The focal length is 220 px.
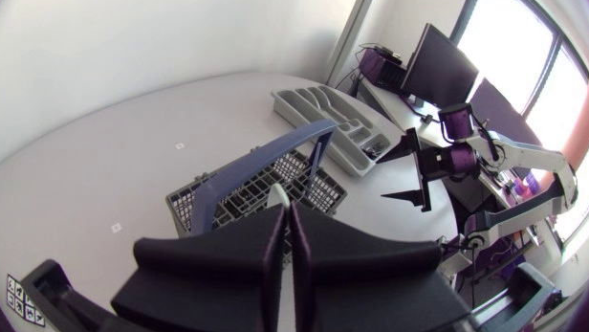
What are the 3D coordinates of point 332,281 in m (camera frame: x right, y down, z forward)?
(0.008, 0.024, 0.041)

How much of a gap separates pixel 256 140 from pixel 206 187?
1.286 ft

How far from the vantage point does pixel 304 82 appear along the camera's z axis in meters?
0.91

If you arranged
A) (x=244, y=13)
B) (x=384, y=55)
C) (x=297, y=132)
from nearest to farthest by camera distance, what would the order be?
(x=297, y=132) < (x=244, y=13) < (x=384, y=55)

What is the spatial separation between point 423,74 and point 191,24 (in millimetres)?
1226

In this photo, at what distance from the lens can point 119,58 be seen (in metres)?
0.38

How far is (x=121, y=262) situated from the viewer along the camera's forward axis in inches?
9.11

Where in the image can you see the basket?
[241, 191]

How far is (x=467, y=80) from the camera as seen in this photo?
1112 mm

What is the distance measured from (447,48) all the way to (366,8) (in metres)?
0.67

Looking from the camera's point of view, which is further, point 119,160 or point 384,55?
point 384,55

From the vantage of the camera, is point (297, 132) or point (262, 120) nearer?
point (297, 132)

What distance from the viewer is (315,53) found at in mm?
1142

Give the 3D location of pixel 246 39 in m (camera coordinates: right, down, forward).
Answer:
(-0.182, -0.478, 0.710)

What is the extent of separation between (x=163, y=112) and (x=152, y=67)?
0.16 metres

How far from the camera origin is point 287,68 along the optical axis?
3.416ft

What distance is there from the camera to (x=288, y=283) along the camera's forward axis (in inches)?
12.41

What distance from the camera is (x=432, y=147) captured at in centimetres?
29.9

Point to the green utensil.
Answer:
[276, 195]
